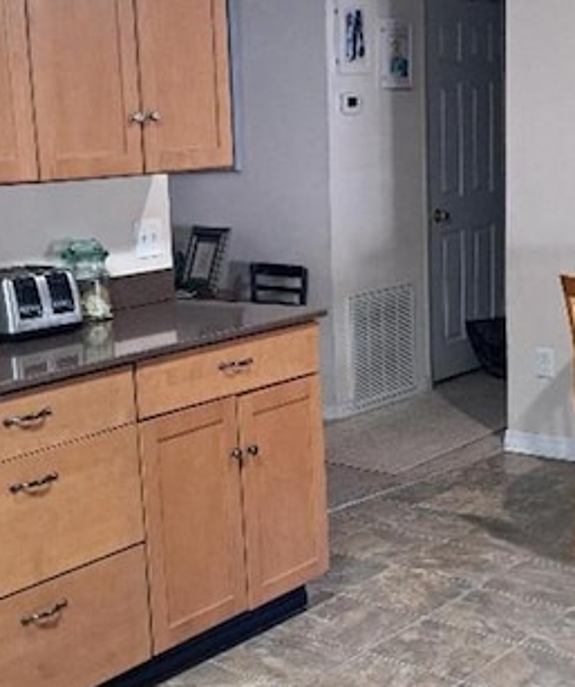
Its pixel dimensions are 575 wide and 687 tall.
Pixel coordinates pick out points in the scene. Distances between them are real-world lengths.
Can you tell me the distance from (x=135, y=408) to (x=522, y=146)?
2524 mm

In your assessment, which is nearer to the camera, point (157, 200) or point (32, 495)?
point (32, 495)

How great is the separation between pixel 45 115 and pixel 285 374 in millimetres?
939

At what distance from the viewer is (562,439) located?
4807mm

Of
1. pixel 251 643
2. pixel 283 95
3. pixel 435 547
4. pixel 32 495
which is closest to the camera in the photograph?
pixel 32 495

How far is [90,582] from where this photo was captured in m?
2.73

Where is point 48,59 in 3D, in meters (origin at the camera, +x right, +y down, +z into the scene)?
(-0.60, -0.71, 2.92)

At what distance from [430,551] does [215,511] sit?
1.02 meters

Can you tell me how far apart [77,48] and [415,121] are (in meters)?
3.12

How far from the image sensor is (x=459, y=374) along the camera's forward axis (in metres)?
6.33

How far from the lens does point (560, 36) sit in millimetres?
4564

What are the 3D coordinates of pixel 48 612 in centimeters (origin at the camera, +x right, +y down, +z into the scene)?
(-54, 61, 263)

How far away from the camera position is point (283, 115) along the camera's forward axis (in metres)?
5.45

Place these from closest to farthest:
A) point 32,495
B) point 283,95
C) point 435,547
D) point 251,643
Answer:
1. point 32,495
2. point 251,643
3. point 435,547
4. point 283,95

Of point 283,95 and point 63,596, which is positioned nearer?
point 63,596

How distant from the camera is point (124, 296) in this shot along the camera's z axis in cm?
354

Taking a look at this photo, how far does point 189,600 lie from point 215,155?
50.3 inches

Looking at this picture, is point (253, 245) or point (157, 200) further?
point (253, 245)

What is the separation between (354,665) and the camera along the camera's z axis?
9.93 feet

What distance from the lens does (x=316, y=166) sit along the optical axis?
5384 millimetres

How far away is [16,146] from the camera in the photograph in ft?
9.41

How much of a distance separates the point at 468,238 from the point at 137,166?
3482mm

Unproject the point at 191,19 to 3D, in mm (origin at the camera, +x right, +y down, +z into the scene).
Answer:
(-271, -913, 3291)
